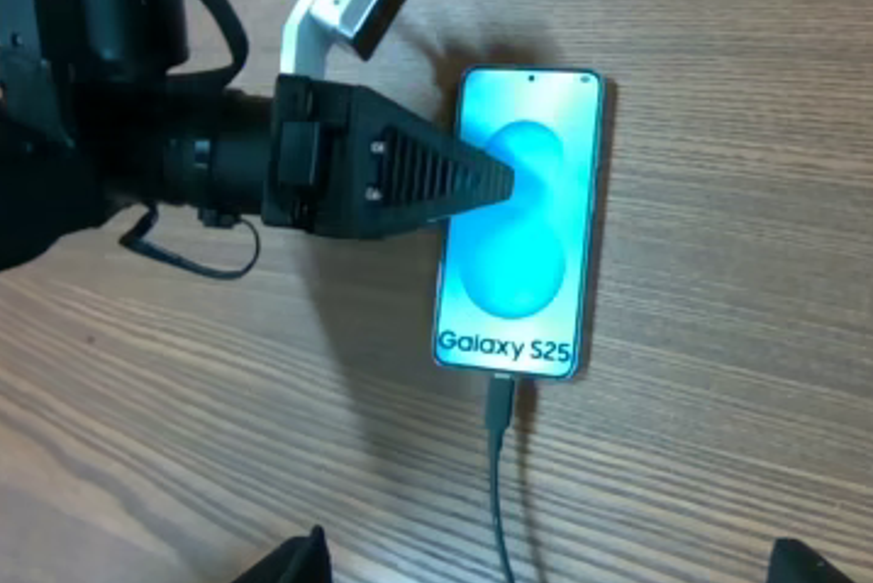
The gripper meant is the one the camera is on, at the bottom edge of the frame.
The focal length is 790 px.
Taken left-right from the claw, the phone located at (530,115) is located 10 mm left.
For the fingertips to be even with the phone, the arm must advance 306 mm.
